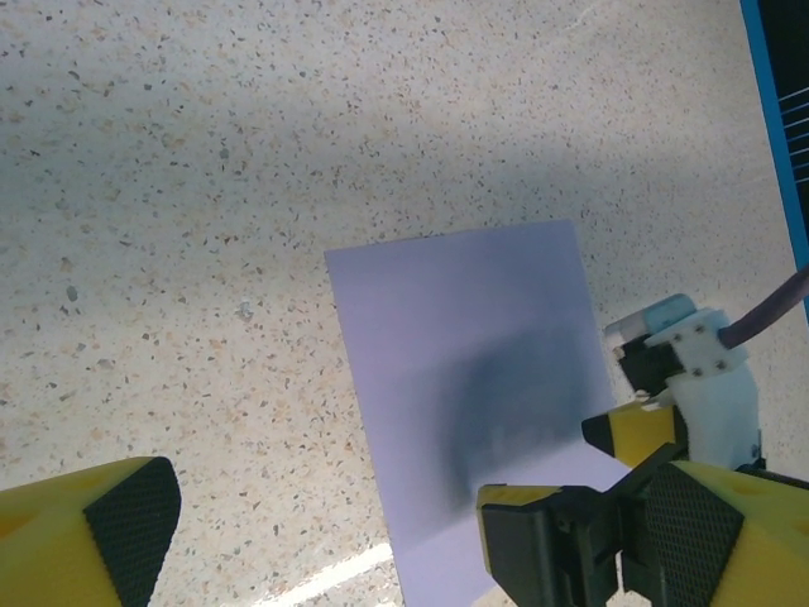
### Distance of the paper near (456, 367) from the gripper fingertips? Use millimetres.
The paper near (456, 367) is 185 mm away.

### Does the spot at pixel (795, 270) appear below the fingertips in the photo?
No.

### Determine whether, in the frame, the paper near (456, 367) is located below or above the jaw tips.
In the frame, the paper near (456, 367) is above the jaw tips.

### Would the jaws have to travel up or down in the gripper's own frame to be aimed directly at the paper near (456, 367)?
The gripper should go down.

